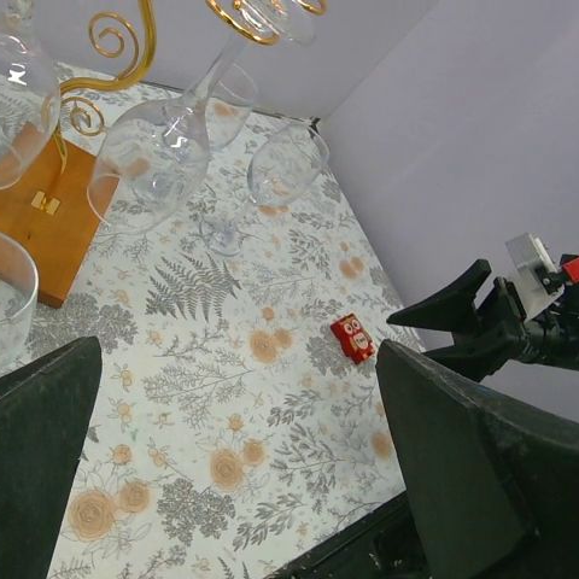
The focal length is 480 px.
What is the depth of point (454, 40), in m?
0.835
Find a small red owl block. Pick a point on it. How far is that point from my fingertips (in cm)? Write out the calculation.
Where the fingertips would meet: pixel (239, 351), depth ≈ 14.9 cm
Small red owl block: pixel (354, 339), depth ≈ 70.7 cm
Ahead = object depth − fingertip depth = 70.7 − 14.9 = 55.8 cm
Right of the fingertips ≈ 16.6 cm
Down from the fingertips ≈ 5.0 cm
Total distance = √(ahead² + right² + down²) = √(55.8² + 16.6² + 5.0²) = 58.4 cm
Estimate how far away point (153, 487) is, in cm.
44.5
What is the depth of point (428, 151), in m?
0.871
